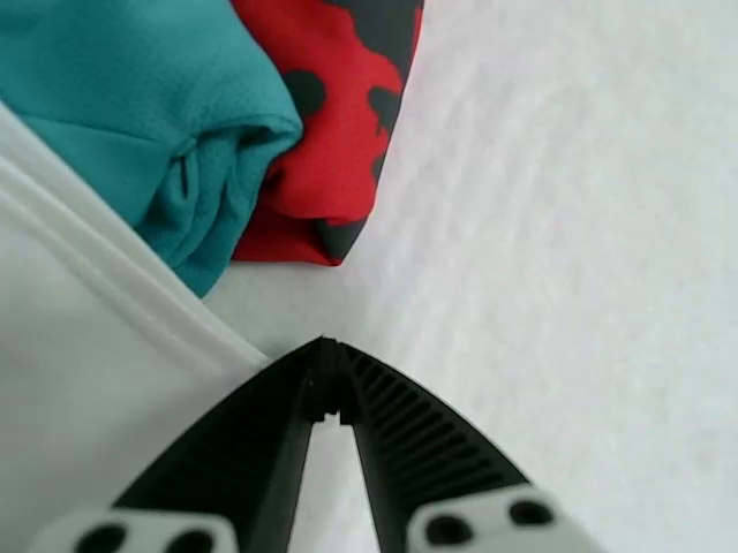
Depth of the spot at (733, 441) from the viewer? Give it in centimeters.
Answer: Approximately 19.0 cm.
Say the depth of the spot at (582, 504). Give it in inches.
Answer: The depth is 6.8 in.
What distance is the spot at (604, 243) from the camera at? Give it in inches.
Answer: Depth: 7.1 in.
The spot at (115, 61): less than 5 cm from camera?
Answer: No.
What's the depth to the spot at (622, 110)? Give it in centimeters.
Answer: Roughly 18.3 cm.
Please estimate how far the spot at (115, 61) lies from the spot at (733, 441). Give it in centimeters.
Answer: ~22.7 cm
